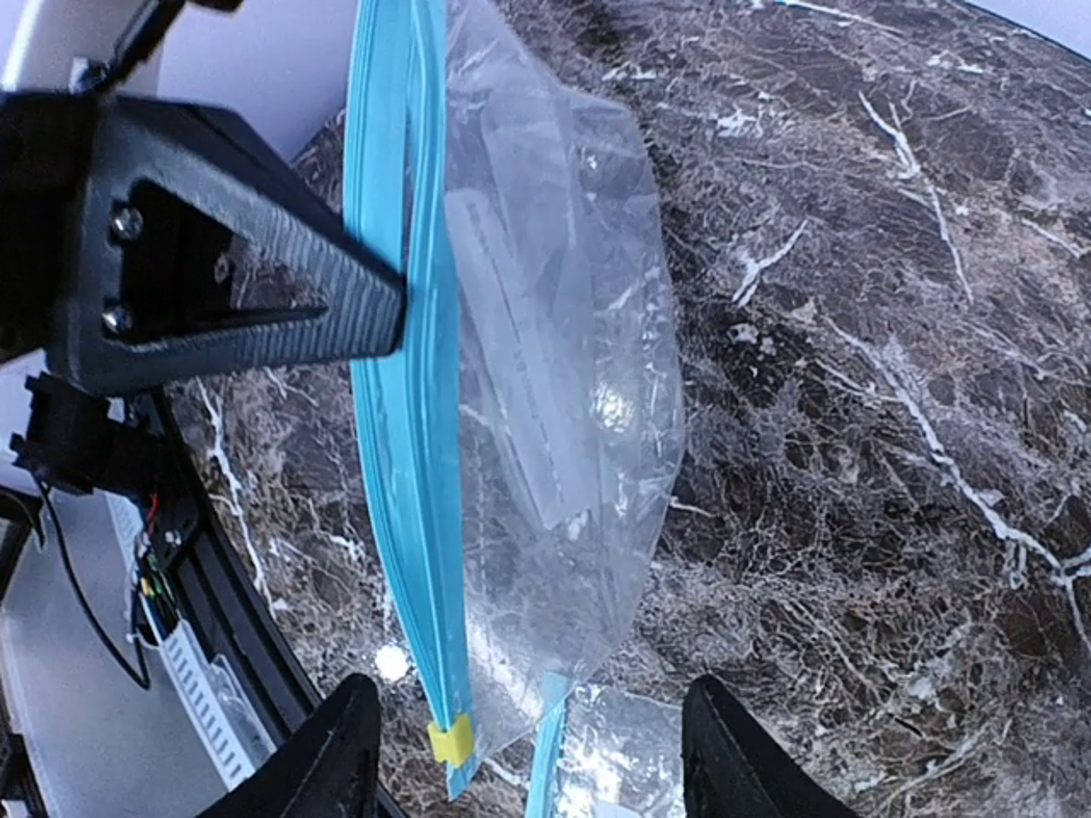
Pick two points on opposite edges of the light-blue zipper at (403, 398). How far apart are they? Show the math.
Physical size: about 2.2 cm
Edge pixels: (355, 401), (458, 396)
Size in pixels = sqrt((458 - 355)^2 + (401 - 396)^2) = 103 px
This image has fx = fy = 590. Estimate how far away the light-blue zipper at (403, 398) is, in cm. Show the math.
Depth = focal length * physical size / size in pixels = 590 * 2.2 / 103 = 12.6 cm
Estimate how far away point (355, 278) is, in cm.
10.7
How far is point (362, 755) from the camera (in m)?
0.082
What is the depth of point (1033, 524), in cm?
20.4
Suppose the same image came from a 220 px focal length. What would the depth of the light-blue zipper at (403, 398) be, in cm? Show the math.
Depth = focal length * physical size / size in pixels = 220 * 2.2 / 103 = 4.7 cm
